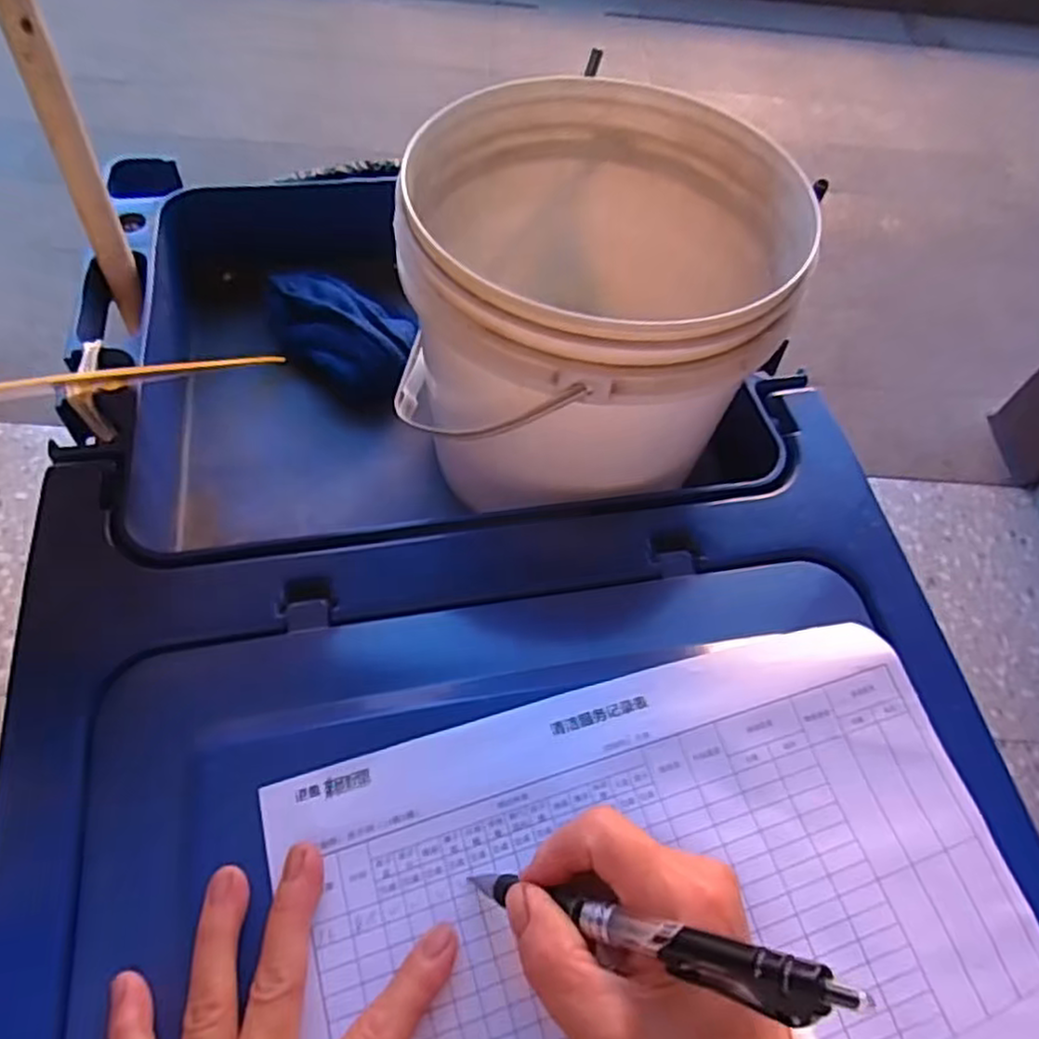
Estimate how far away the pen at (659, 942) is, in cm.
22.5
